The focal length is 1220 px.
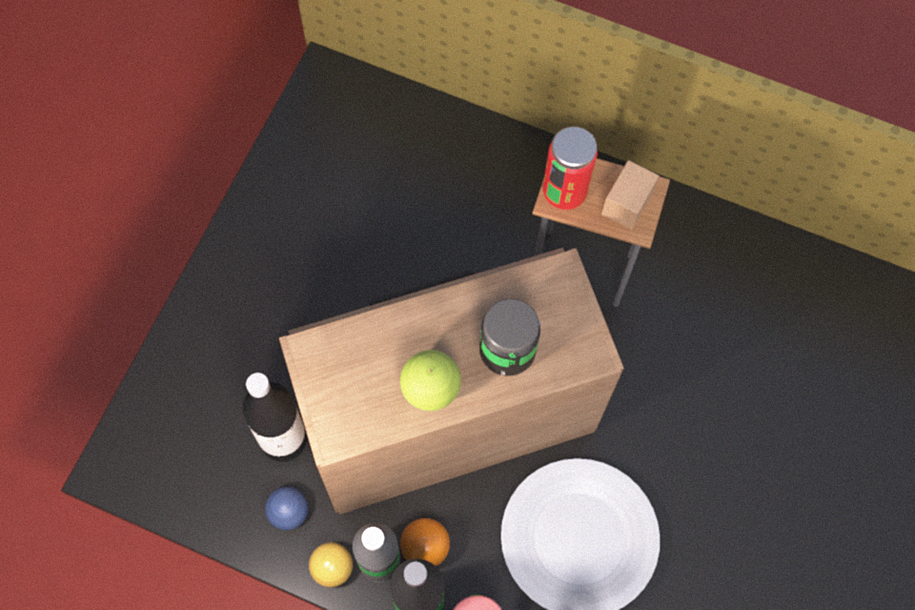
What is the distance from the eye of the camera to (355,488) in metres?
1.81

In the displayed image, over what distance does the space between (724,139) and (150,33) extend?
5.363 ft

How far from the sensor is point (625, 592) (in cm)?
187.9

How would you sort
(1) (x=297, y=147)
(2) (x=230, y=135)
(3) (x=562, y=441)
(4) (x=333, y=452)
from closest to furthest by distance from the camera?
1. (4) (x=333, y=452)
2. (3) (x=562, y=441)
3. (1) (x=297, y=147)
4. (2) (x=230, y=135)

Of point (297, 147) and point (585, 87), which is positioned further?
point (297, 147)

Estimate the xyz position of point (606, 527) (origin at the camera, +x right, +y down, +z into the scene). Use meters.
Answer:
(0.235, 0.351, 1.927)

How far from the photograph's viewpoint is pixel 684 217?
83.66 inches

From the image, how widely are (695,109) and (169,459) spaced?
1.01 m

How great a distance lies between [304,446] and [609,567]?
51.9cm

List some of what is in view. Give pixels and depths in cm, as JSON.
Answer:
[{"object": "bottle", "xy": [376, 552], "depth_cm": 174.1}, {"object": "plate", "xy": [580, 537], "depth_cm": 192.1}]

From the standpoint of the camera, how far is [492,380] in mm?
1679

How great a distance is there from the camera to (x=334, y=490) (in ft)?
5.83

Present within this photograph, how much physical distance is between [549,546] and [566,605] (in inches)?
3.76

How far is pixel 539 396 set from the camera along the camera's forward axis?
1672mm

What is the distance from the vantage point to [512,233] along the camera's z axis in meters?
2.11

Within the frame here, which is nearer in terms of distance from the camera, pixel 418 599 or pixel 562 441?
pixel 418 599

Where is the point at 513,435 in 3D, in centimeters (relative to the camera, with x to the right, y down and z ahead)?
(8.3, 19.4, 182.3)

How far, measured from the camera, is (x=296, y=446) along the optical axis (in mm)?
1920
